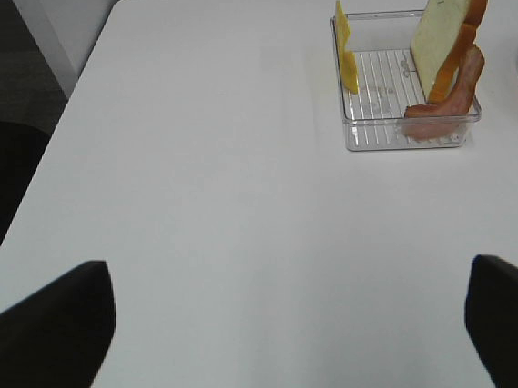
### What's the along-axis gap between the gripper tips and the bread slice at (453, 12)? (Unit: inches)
15.2 inches

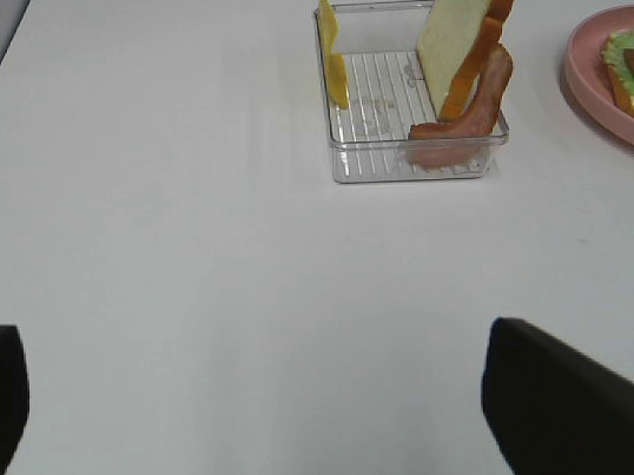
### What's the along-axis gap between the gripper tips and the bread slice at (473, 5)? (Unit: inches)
15.1 inches

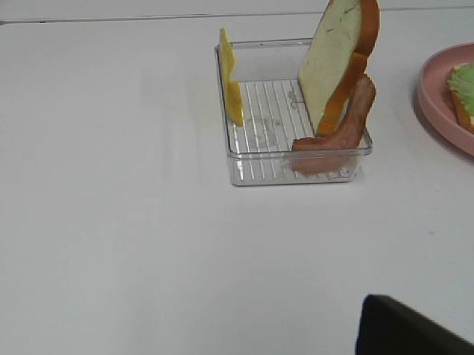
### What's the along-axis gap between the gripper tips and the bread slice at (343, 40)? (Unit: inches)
15.2 inches

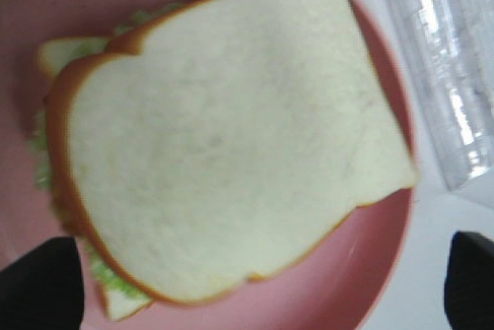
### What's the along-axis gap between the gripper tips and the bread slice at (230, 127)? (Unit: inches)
2.5 inches

